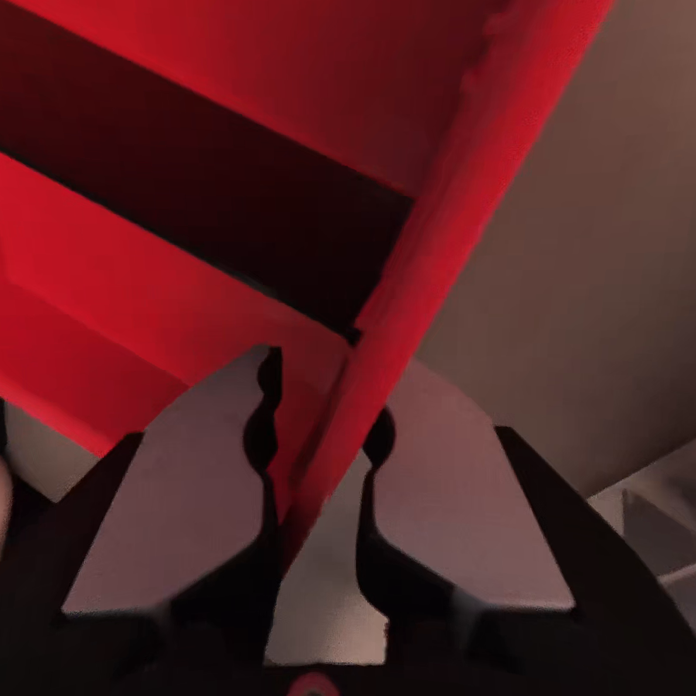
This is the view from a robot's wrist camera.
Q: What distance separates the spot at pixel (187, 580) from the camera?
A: It's about 6.3cm away.
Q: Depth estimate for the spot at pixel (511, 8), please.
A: Around 7.0cm.
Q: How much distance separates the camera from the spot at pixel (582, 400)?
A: 16.3cm, roughly.
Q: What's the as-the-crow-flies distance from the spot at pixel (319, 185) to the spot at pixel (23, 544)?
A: Around 10.5cm, point to point.
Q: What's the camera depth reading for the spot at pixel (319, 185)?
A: Depth: 13.0cm.
